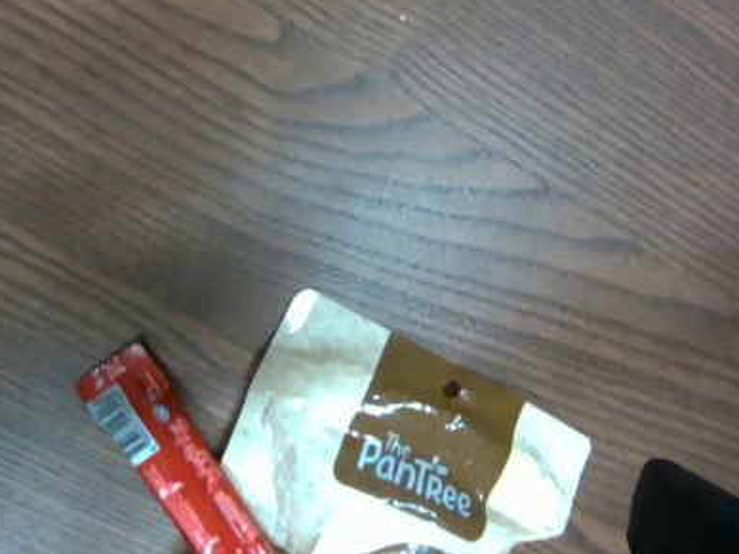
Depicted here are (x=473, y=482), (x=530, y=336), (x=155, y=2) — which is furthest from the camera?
(x=530, y=336)

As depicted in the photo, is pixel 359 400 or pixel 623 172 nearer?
pixel 359 400

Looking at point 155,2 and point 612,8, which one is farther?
point 612,8

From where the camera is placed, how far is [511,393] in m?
0.28

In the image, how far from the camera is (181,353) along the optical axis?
252 millimetres

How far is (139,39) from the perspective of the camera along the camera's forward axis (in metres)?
0.23

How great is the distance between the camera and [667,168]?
0.29 metres

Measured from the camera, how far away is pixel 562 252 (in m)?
0.28

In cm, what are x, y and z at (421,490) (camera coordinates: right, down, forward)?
(2.1, 8.7, 25.7)

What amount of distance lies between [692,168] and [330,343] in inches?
7.09

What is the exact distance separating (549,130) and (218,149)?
5.57 inches

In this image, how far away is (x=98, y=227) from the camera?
23.8 centimetres

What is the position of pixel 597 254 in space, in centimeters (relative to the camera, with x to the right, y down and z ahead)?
(10.0, -1.0, 28.9)

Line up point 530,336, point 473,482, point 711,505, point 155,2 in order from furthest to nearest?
point 530,336 → point 473,482 → point 155,2 → point 711,505

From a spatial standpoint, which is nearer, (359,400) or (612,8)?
(359,400)

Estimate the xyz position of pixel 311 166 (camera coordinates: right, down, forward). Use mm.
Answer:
(-24, -46, 255)

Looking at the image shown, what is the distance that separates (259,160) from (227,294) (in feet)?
0.19

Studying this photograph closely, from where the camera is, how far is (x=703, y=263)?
0.989 ft

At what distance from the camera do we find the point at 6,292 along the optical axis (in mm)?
233

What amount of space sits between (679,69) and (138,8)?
9.08 inches

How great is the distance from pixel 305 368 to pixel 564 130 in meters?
0.15

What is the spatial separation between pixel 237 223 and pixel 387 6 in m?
0.11

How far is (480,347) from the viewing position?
0.28 meters
